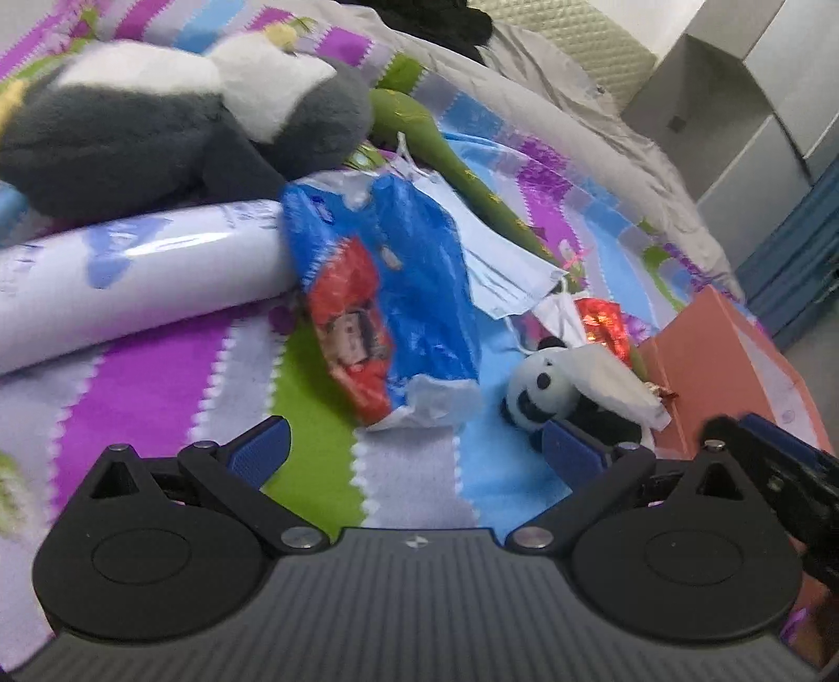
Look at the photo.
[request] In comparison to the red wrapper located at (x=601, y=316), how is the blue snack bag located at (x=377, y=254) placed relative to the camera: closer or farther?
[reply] closer
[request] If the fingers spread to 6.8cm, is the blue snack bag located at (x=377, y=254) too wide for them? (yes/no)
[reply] yes
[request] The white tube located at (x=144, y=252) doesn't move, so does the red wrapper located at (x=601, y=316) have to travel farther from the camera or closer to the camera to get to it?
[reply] closer
